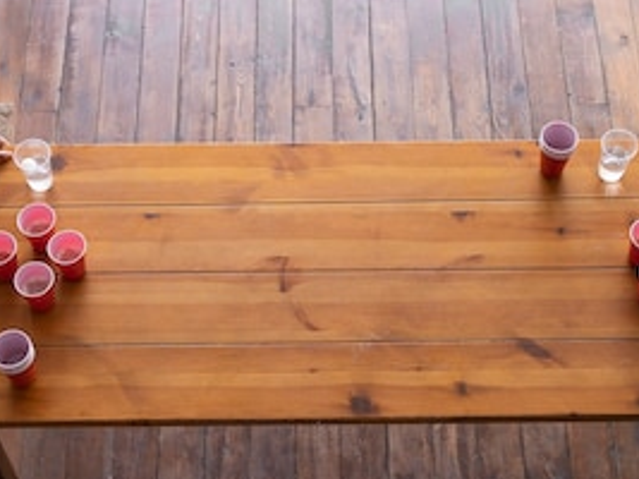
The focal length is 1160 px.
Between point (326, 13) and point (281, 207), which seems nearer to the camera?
point (281, 207)

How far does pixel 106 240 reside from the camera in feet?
8.67

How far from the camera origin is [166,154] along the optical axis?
2774 millimetres

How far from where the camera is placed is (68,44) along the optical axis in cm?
395

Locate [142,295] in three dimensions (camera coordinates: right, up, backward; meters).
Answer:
(-0.39, -0.12, -2.57)

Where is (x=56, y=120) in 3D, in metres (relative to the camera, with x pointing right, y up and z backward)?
(-0.86, 0.39, -3.78)

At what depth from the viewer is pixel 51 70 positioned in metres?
3.89

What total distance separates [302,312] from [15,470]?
3.46 feet

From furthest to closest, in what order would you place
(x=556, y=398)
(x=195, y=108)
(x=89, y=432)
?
(x=195, y=108) → (x=89, y=432) → (x=556, y=398)

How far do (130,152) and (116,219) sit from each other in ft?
0.64

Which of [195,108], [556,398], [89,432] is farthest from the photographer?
[195,108]

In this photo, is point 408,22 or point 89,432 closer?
point 89,432

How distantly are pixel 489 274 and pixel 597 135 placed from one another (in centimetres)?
136

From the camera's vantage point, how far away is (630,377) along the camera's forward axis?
8.06 feet

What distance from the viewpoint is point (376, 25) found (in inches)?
157

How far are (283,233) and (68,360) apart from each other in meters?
0.55

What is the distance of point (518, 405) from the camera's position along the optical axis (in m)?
2.42

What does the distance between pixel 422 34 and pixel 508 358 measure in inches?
70.0

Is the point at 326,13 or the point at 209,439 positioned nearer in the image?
the point at 209,439

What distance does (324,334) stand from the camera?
2.52 meters

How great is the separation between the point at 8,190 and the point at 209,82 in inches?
49.4

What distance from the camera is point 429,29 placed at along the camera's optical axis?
3.99m

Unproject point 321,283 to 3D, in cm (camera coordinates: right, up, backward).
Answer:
(1, -10, -259)
